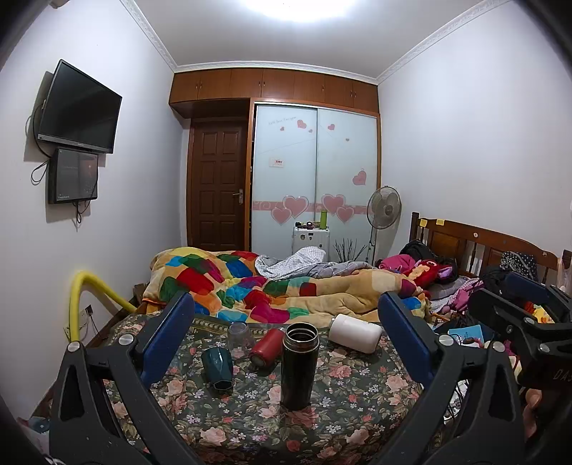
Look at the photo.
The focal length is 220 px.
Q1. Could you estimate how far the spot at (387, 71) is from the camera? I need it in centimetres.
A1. Roughly 189.8 cm from the viewpoint.

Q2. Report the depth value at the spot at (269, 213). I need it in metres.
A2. The spot at (269, 213) sits about 2.444 m away.

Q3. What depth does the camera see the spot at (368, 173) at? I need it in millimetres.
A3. I'd say 2455 mm.

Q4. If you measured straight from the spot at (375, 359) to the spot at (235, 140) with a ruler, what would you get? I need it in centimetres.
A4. About 301.3 cm, straight-line.

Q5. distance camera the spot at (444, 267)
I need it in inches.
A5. 42.7 in or so.

